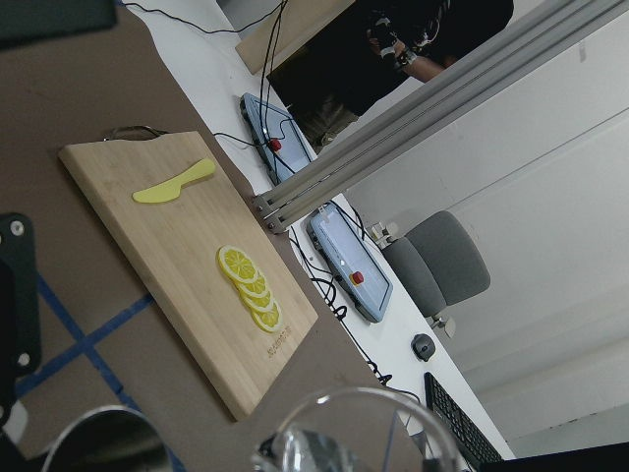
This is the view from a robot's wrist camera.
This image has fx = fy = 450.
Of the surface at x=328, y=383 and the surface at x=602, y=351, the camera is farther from the surface at x=602, y=351.
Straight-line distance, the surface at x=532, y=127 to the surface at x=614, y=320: 3.4 ft.
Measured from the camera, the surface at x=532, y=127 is 7.6 ft away.
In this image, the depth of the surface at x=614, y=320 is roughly 7.2 ft.
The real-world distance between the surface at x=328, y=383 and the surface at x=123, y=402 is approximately 1.1 ft.
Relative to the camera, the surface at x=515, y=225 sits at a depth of 8.2 ft.
